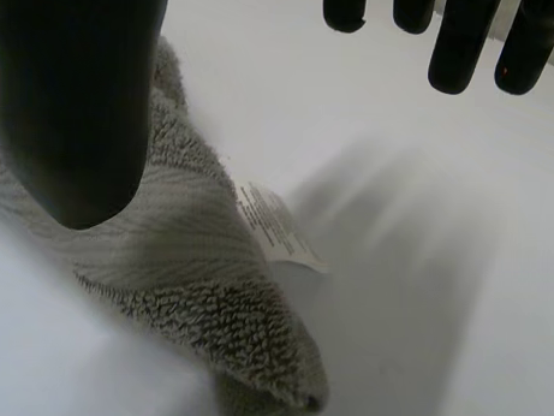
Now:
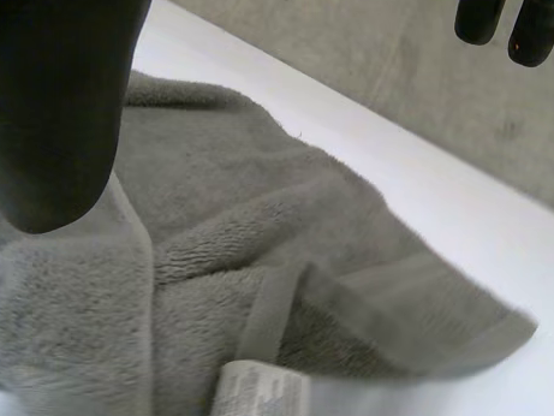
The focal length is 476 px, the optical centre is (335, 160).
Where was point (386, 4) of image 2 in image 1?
out of view
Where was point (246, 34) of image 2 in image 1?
out of view
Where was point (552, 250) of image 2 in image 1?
out of view
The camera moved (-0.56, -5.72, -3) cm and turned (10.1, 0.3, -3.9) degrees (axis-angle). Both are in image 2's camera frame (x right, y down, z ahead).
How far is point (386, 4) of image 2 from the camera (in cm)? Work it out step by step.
In image 1: out of view, so can't triangulate
Estimated depth ≈ 70.9 cm
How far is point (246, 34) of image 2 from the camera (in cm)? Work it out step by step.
In image 1: out of view, so can't triangulate
Estimated depth ≈ 84.7 cm
